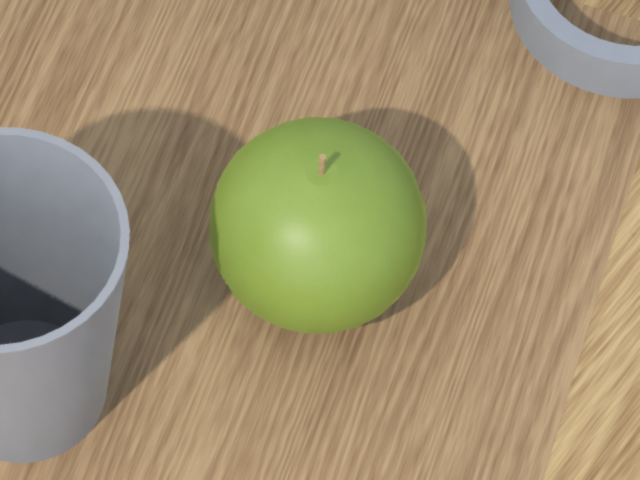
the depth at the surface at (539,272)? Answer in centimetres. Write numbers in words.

eighty-three centimetres

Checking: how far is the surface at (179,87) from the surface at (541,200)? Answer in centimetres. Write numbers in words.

fifteen centimetres

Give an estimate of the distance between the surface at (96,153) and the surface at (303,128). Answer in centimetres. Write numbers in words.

eleven centimetres

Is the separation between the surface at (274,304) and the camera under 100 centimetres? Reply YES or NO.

YES

